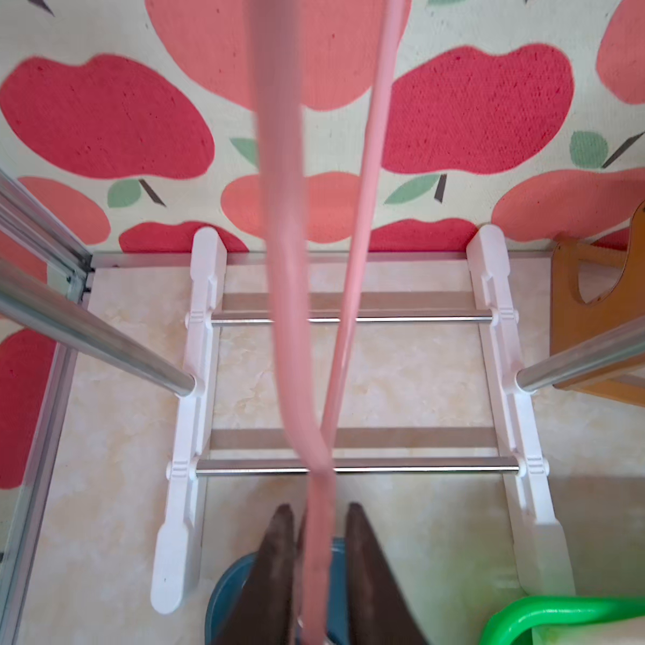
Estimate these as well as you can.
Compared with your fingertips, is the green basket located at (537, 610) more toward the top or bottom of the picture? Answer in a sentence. The green basket located at (537, 610) is nearer the bottom of the picture than the fingertips.
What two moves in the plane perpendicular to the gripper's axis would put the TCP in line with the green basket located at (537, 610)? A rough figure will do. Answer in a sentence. Depth aside, aligning with the green basket needs a move of 17 cm right and 23 cm down.
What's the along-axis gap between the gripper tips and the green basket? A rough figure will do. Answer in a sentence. The green basket lies ahead of the gripper tips, along the gripper axis, by 9 cm.
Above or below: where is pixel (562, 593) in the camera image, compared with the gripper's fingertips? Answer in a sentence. In the camera image, pixel (562, 593) is below the gripper's fingertips.
